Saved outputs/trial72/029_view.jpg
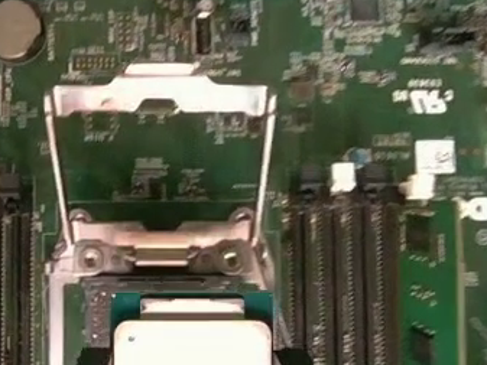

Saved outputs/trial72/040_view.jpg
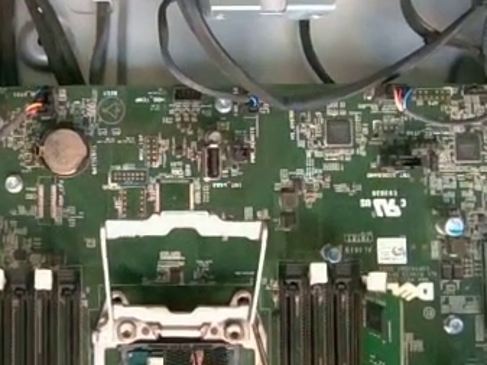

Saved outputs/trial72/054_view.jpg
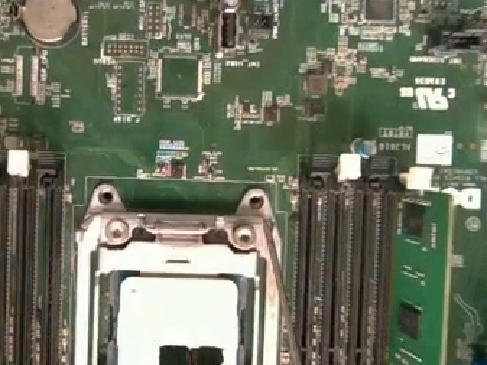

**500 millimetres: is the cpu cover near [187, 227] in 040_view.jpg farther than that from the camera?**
Nope

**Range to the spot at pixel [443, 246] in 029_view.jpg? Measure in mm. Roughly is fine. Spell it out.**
One hundred seventy-eight millimetres

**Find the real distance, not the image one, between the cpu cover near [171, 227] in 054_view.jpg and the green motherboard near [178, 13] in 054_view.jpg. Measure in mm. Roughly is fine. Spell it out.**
Seventy-nine millimetres

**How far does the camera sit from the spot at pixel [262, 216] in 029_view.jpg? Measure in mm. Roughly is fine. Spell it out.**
One hundred ninety-eight millimetres

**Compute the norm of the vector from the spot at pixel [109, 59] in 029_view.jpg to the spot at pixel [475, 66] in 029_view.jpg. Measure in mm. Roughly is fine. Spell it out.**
One hundred twenty-eight millimetres

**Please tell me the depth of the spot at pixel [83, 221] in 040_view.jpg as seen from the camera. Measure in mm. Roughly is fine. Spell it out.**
Two hundred fifty millimetres

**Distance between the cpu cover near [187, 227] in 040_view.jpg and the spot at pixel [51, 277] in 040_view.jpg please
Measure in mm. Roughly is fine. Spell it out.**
Sixty-two millimetres

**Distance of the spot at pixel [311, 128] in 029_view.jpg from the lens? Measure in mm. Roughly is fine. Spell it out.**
Two hundred two millimetres

